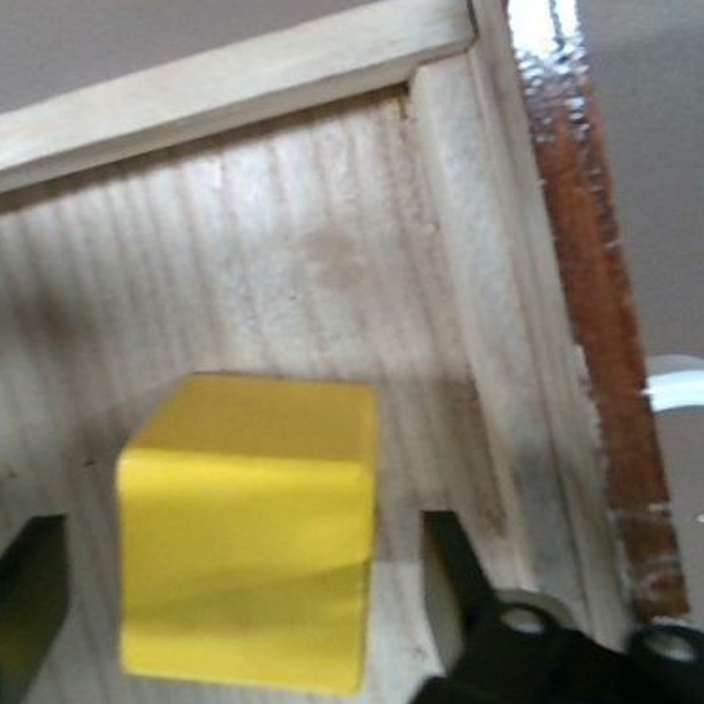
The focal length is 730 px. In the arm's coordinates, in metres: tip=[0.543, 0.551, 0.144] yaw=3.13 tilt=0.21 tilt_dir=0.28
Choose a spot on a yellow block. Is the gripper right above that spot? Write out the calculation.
Yellow block: at (243, 554)
Going straight down, the gripper lands at: (244, 537)
Error right in the image ≈ 0.006 m
Error up in the image ≈ 0.011 m (measured in the arm's xy plane; from this camera angle, the point appears below the landing spot)
Image right, in the arm's axes = (cos(yaw), sin(yaw)) = (cos(3.13), sin(3.13)) = (-1.000, 0.012)
Image up, in the arm's axes = (-sin(yaw), cos(yaw)) = (-0.012, -1.000)
Move = error right × image right + error up × image up = 0.006 × (-1.000, 0.012) + 0.011 × (-0.012, -1.000) = (-0.006, -0.011) m
Target = tip + move = (0.543, 0.551) + (-0.006, -0.011) = (0.537, 0.540) m
Length of the move = √((-0.006)² + (-0.011)²) = 0.013 m
Lined up (within 0.02 m)? 0.013 < 0.02, so yes
